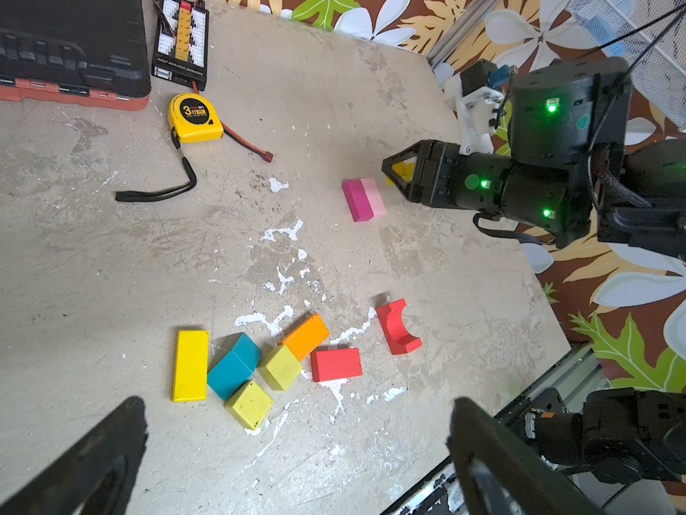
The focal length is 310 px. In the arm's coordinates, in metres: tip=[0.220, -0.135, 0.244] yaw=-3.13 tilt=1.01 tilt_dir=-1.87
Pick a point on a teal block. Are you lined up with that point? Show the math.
Teal block: at (234, 366)
Where the gripper would land if it went straight down: (182, 415)
Offset right in the picture ≈ 0.037 m
Offset up in the picture ≈ 0.039 m
Picture right, in the arm's axes = (cos(yaw), sin(yaw)) = (cos(-3.13), sin(-3.13)) = (-1.000, -0.012)
Picture up, in the arm's axes = (-sin(yaw), cos(yaw)) = (0.012, -1.000)
Move = offset right × picture right + offset up × picture up = 0.037 × (-1.000, -0.012) + 0.039 × (0.012, -1.000) = (-0.037, -0.039) m
Target = tip + move = (0.220, -0.135) + (-0.037, -0.039) = (0.183, -0.174) m
Length of the move = √((-0.037)² + (-0.039)²) = 0.054 m
Lined up (within 0.02 m)? 0.054 ≥ 0.02, so no
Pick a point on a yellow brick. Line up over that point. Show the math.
Yellow brick: at (191, 366)
Where the gripper would land if it went straight down: (182, 415)
Offset right in the picture ≈ -0.001 m
Offset up in the picture ≈ 0.038 m
Picture right, in the arm's axes = (cos(yaw), sin(yaw)) = (cos(-3.13), sin(-3.13)) = (-1.000, -0.012)
Picture up, in the arm's axes = (-sin(yaw), cos(yaw)) = (0.012, -1.000)
Move = offset right × picture right + offset up × picture up = -0.001 × (-1.000, -0.012) + 0.038 × (0.012, -1.000) = (0.001, -0.038) m
Target = tip + move = (0.220, -0.135) + (0.001, -0.038) = (0.221, -0.173) m
Length of the move = √(0.001² + (-0.038)²) = 0.038 m
Lined up before the move (within 0.02 m)? 0.038 ≥ 0.02, so no
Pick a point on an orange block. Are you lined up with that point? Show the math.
Orange block: at (306, 336)
Where the gripper would land if it went straight down: (182, 415)
Offset right in the picture ≈ 0.120 m
Offset up in the picture ≈ 0.073 m
Picture right, in the arm's axes = (cos(yaw), sin(yaw)) = (cos(-3.13), sin(-3.13)) = (-1.000, -0.012)
Picture up, in the arm's axes = (-sin(yaw), cos(yaw)) = (0.012, -1.000)
Move = offset right × picture right + offset up × picture up = 0.120 × (-1.000, -0.012) + 0.073 × (0.012, -1.000) = (-0.119, -0.074) m
Target = tip + move = (0.220, -0.135) + (-0.119, -0.074) = (0.101, -0.209) m
Length of the move = √((-0.119)² + (-0.074)²) = 0.140 m
Lined up (within 0.02 m)? 0.140 ≥ 0.02, so no
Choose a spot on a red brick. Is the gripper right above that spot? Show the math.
Red brick: at (335, 365)
Where the gripper would land if it went straight down: (182, 415)
Offset right in the picture ≈ 0.158 m
Offset up in the picture ≈ 0.046 m
Picture right, in the arm's axes = (cos(yaw), sin(yaw)) = (cos(-3.13), sin(-3.13)) = (-1.000, -0.012)
Picture up, in the arm's axes = (-sin(yaw), cos(yaw)) = (0.012, -1.000)
Move = offset right × picture right + offset up × picture up = 0.158 × (-1.000, -0.012) + 0.046 × (0.012, -1.000) = (-0.157, -0.048) m
Target = tip + move = (0.220, -0.135) + (-0.157, -0.048) = (0.063, -0.183) m
Length of the move = √((-0.157)² + (-0.048)²) = 0.164 m
Lined up (within 0.02 m)? 0.164 ≥ 0.02, so no
